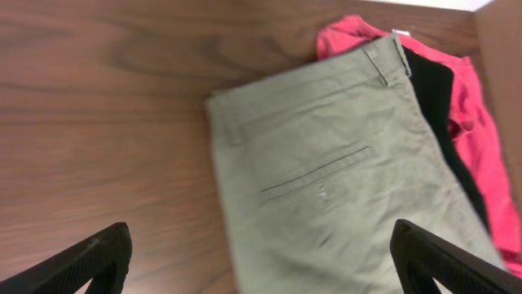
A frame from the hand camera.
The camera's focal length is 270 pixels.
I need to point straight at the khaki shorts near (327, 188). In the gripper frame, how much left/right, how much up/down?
0.073 m right, 0.088 m down
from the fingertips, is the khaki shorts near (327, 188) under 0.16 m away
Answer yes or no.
no
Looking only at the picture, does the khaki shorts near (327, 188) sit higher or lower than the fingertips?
higher
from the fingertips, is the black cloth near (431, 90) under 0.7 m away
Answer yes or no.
yes
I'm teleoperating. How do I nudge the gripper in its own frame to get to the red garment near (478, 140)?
0.314 m right, 0.078 m down, 0.277 m forward
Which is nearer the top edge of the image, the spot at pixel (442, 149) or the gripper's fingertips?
the spot at pixel (442, 149)
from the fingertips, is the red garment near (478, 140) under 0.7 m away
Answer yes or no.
yes
